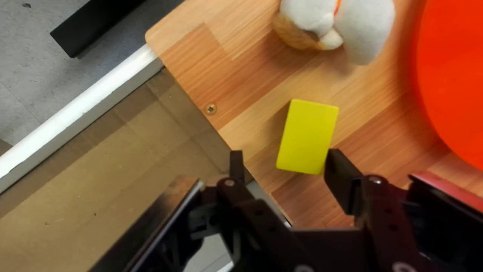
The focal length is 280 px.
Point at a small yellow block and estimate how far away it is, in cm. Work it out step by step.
Location: (311, 116)
Edge pixels: (299, 172), (315, 102)
Span in pixels = √((315 − 299)² + (172 − 102)²) = 72 px
True span ≈ 4.3 cm
Distance = focal length × true span ÷ span in pixels = 280 × 4.3 ÷ 72 = 16.7 cm
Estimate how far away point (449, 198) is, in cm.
11.1
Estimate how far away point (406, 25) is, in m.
0.176
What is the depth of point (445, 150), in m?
0.194
